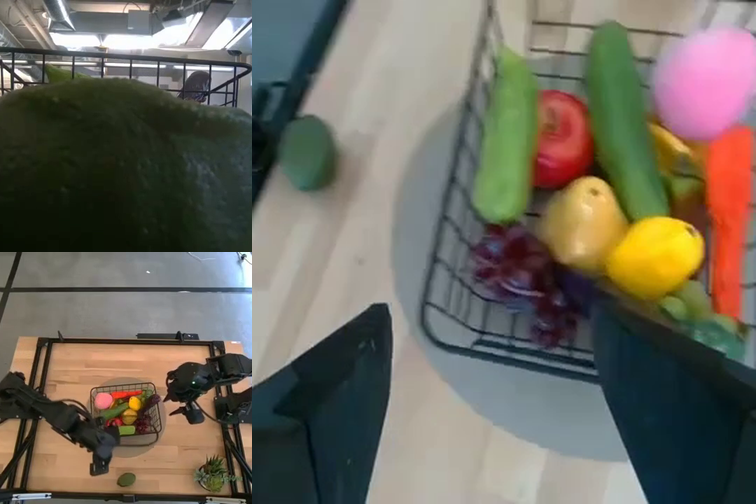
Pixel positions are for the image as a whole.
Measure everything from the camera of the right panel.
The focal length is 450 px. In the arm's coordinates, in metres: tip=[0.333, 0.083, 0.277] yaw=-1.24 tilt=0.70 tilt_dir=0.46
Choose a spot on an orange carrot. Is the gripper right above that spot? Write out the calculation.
Orange carrot: pixel (728, 210)
Going straight down, the gripper lands at: (495, 383)
Offset right in the image: about 0.164 m
Offset up in the image: about 0.110 m
Image right, in the arm's axes = (cos(yaw), sin(yaw)) = (cos(-1.24), sin(-1.24)) = (0.325, -0.946)
Image up, in the arm's axes = (-sin(yaw), cos(yaw)) = (0.946, 0.325)
Move = offset right * image right + offset up * image up = 0.164 * (0.325, -0.946) + 0.110 * (0.946, 0.325) = (0.157, -0.119) m
New position = tip + move = (0.333, 0.083) + (0.157, -0.119) = (0.490, -0.036) m
Distance to move = sqrt(0.157^2 + (-0.119)^2) = 0.197 m
Lined up (within 0.02 m)? 0.197 >= 0.02, so no
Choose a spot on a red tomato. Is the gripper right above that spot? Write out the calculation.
Red tomato: pixel (563, 137)
Going straight down, the gripper lands at: (495, 383)
Offset right in the image: about 0.060 m
Offset up in the image: about 0.185 m
Image right, in the arm's axes = (cos(yaw), sin(yaw)) = (cos(-1.24), sin(-1.24)) = (0.325, -0.946)
Image up, in the arm's axes = (-sin(yaw), cos(yaw)) = (0.946, 0.325)
Move = offset right * image right + offset up * image up = 0.060 * (0.325, -0.946) + 0.185 * (0.946, 0.325) = (0.195, 0.003) m
New position = tip + move = (0.333, 0.083) + (0.195, 0.003) = (0.528, 0.086) m
Distance to move = sqrt(0.195^2 + 0.003^2) = 0.195 m
Lined up (within 0.02 m)? 0.195 >= 0.02, so no
